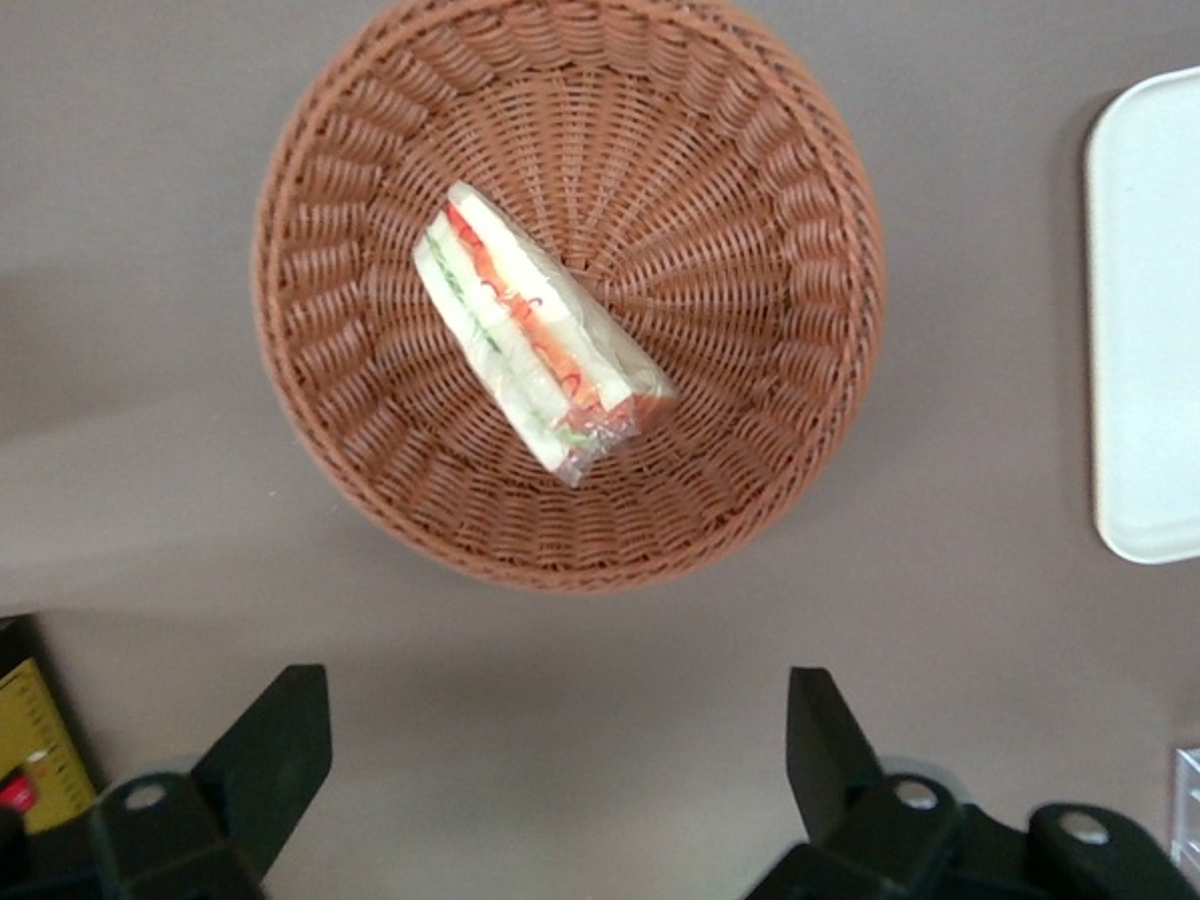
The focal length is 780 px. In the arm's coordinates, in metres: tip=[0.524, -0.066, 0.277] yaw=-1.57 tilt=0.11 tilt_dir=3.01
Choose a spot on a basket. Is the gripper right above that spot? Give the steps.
Basket: pixel (646, 127)
Where the gripper would land: (594, 459)
Error right in the picture ≈ 0.022 m
Error up in the picture ≈ 0.132 m
Picture right, in the arm's axes = (cos(yaw), sin(yaw)) = (cos(-1.57), sin(-1.57)) = (0.001, -1.000)
Picture up, in the arm's axes = (-sin(yaw), cos(yaw)) = (1.000, 0.001)
Move = error right * picture right + error up * picture up = 0.022 * (0.001, -1.000) + 0.132 * (1.000, 0.001) = (0.132, -0.022) m
New position = tip + move = (0.524, -0.066) + (0.132, -0.022) = (0.656, -0.088) m
Distance to move = sqrt(0.132^2 + (-0.022)^2) = 0.134 m
Lined up (within 0.02 m)? 0.134 >= 0.02, so no
